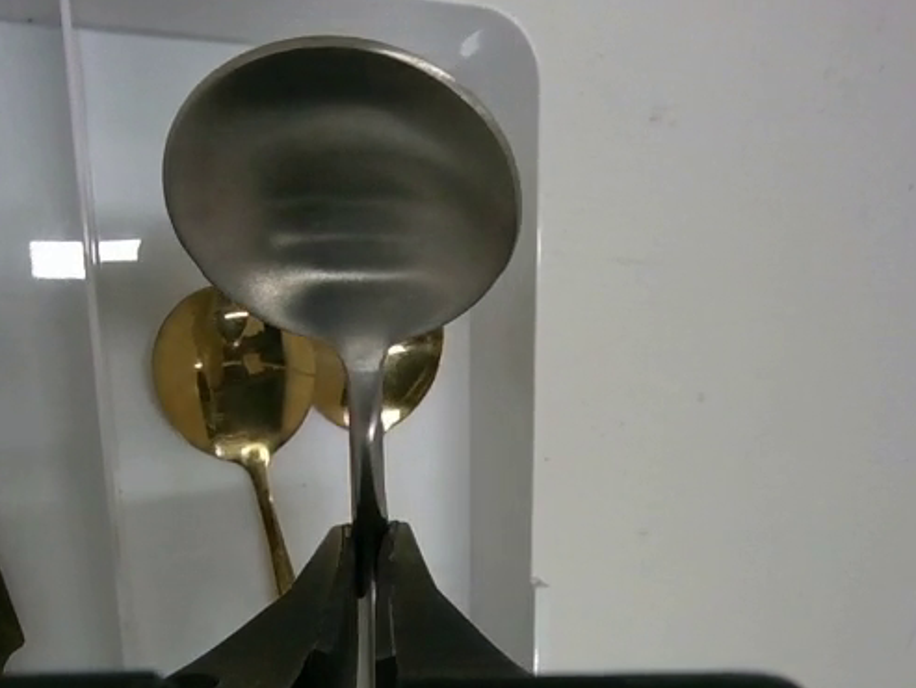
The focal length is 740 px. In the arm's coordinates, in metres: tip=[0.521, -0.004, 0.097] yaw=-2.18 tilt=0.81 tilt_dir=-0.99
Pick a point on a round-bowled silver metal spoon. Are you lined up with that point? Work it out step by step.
Round-bowled silver metal spoon: at (342, 181)
Where the gripper would land if it went straight down: (304, 491)
Offset right in the picture ≈ -0.010 m (measured in the arm's xy plane; from this camera angle, the point appears right of the landing spot)
Offset up in the picture ≈ 0.065 m
Picture right, in the arm's axes = (cos(yaw), sin(yaw)) = (cos(-2.18), sin(-2.18)) = (-0.572, -0.820)
Picture up, in the arm's axes = (-sin(yaw), cos(yaw)) = (0.820, -0.572)
Move = offset right × picture right + offset up × picture up = -0.010 × (-0.572, -0.820) + 0.065 × (0.820, -0.572) = (0.059, -0.029) m
Target = tip + move = (0.521, -0.004) + (0.059, -0.029) = (0.580, -0.033) m
Distance to move = √(0.059² + (-0.029)²) = 0.066 m
Lined up (within 0.02 m)? 0.066 ≥ 0.02, so no
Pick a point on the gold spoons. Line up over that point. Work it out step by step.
Gold spoons: at (233, 376)
Where the gripper would land if it went straight down: (304, 491)
Offset right in the picture ≈ -0.020 m
Offset up in the picture ≈ 0.031 m
Picture right, in the arm's axes = (cos(yaw), sin(yaw)) = (cos(-2.18), sin(-2.18)) = (-0.572, -0.820)
Picture up, in the arm's axes = (-sin(yaw), cos(yaw)) = (0.820, -0.572)
Move = offset right × picture right + offset up × picture up = -0.020 × (-0.572, -0.820) + 0.031 × (0.820, -0.572) = (0.037, -0.001) m
Target = tip + move = (0.521, -0.004) + (0.037, -0.001) = (0.558, -0.005) m
Distance to move = √(0.037² + (-0.001)²) = 0.037 m
Lined up before the move (within 0.02 m)? 0.037 ≥ 0.02, so no
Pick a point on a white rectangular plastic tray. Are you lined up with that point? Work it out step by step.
White rectangular plastic tray: at (498, 365)
Where the gripper would land if it went straight down: (304, 491)
Offset right in the picture ≈ 0.053 m
Offset up in the picture ≈ 0.033 m
Picture right, in the arm's axes = (cos(yaw), sin(yaw)) = (cos(-2.18), sin(-2.18)) = (-0.572, -0.820)
Picture up, in the arm's axes = (-sin(yaw), cos(yaw)) = (0.820, -0.572)
Move = offset right × picture right + offset up × picture up = 0.053 × (-0.572, -0.820) + 0.033 × (0.820, -0.572) = (-0.003, -0.062) m
Target = tip + move = (0.521, -0.004) + (-0.003, -0.062) = (0.518, -0.066) m
Distance to move = √((-0.003)² + (-0.062)²) = 0.062 m
Lined up (within 0.02 m)? 0.062 ≥ 0.02, so no
